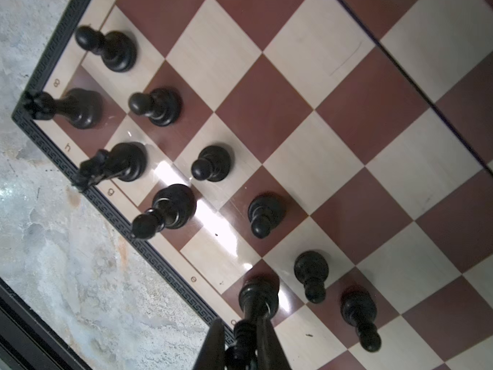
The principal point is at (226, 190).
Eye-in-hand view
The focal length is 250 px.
Operator: Taking the point where the gripper's fingers meet when closed as the origin, give the x, y, z location of the small black pawn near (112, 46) in cm along the camera axes, x forward, y left, z up.
Robot: [0.8, 5.2, 10.7]
Operator: In the camera frame (x forward, y left, z up), what are the coordinates of the slim black plastic chessman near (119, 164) if the origin is placed at the point where the gripper's fingertips meet? Use cm.
Robot: [1.3, 5.1, 6.2]
